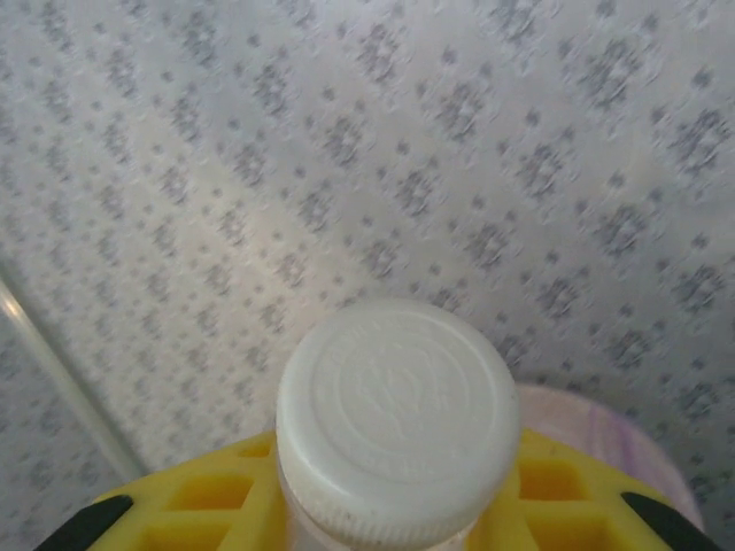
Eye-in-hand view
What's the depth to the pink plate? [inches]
The z-distance from the camera to the pink plate is 15.8 inches.

